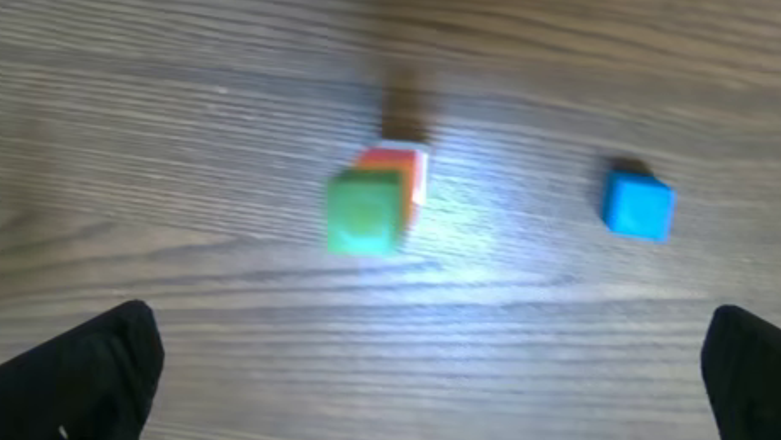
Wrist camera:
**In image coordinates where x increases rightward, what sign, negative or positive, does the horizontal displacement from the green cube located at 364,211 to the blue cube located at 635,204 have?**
positive

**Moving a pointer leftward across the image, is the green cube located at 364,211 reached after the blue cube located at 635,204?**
yes

